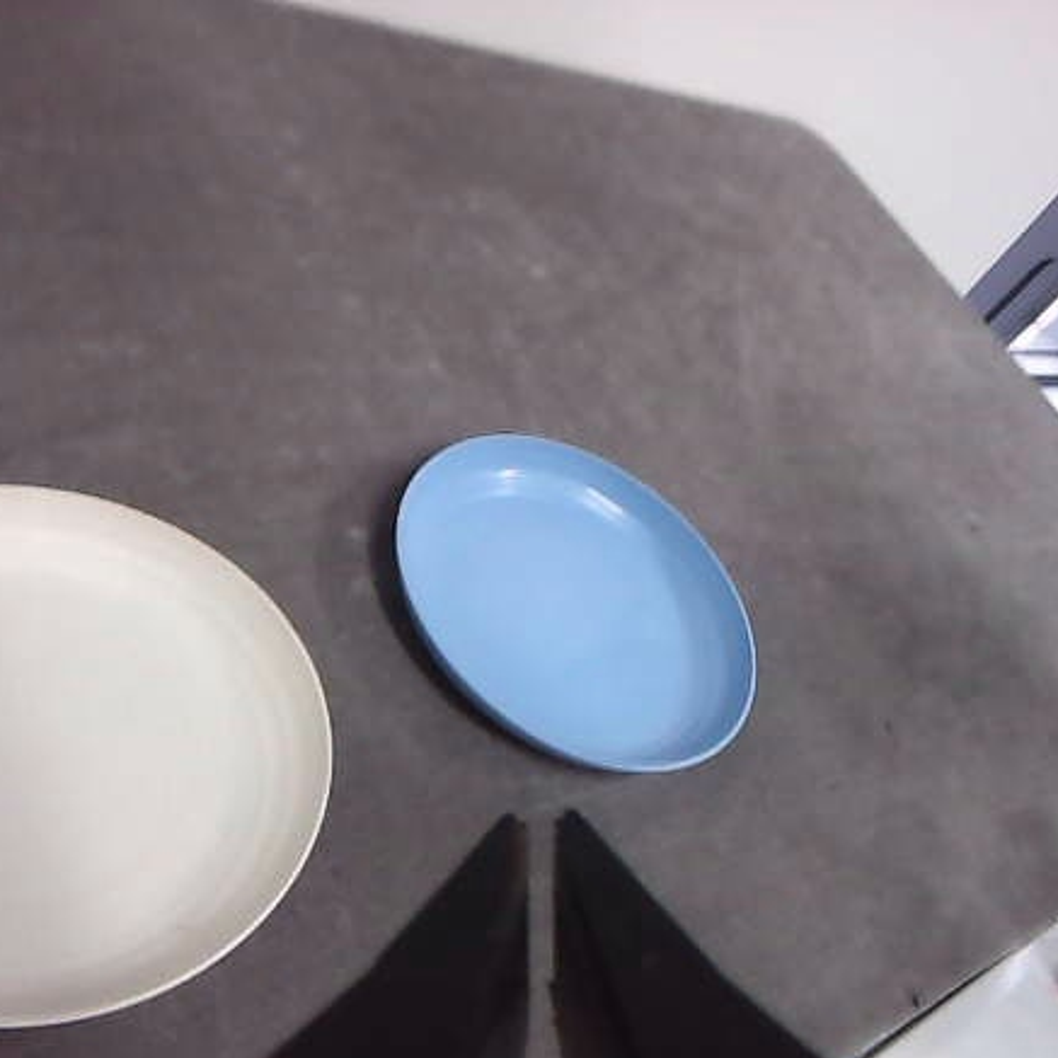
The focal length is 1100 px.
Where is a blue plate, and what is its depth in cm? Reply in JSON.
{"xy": [575, 599], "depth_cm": 55.7}
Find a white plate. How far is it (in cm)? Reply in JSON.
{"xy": [3, 739], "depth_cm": 38.4}
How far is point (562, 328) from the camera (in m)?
0.716
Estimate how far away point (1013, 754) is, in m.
0.670
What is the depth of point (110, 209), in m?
0.574
